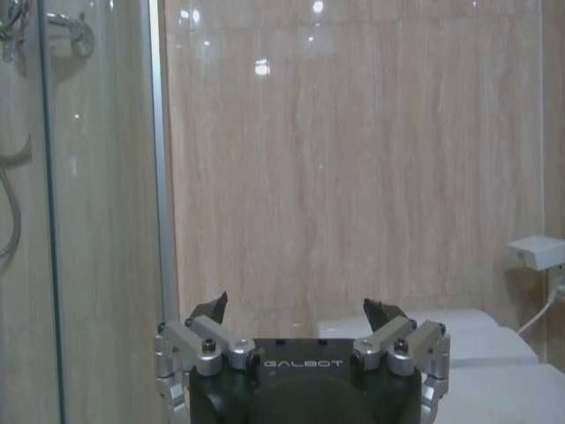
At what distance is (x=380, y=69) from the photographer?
80.8 cm

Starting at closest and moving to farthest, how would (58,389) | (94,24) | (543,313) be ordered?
1. (58,389)
2. (94,24)
3. (543,313)

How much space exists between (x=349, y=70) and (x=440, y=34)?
0.885 ft

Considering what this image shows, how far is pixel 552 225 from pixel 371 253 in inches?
19.97

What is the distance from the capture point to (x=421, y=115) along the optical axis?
813mm

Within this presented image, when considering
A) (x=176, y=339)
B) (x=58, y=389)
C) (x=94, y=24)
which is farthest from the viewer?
(x=94, y=24)

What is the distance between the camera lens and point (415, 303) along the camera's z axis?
823 millimetres

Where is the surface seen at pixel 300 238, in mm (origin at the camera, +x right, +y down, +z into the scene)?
(45, 45, 817)

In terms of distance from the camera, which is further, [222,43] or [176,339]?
[222,43]

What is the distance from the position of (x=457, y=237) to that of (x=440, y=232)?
50 millimetres

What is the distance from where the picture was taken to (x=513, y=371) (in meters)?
0.481

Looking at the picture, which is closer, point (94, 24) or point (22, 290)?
point (94, 24)

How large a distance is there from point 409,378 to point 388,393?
0.015 meters

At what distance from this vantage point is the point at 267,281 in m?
0.817

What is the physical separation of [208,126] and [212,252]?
26.9 cm

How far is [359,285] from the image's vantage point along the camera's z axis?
0.821m

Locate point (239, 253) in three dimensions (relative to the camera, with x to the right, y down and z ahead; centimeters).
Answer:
(-12.8, 7.9, 81.7)

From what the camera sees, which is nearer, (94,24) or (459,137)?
(94,24)

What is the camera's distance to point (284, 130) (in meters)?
0.813

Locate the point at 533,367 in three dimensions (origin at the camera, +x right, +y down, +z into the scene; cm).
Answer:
(42.7, 19.3, 48.9)

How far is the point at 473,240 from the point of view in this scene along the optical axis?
822 millimetres

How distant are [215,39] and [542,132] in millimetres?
959

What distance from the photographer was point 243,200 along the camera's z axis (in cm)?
81.7
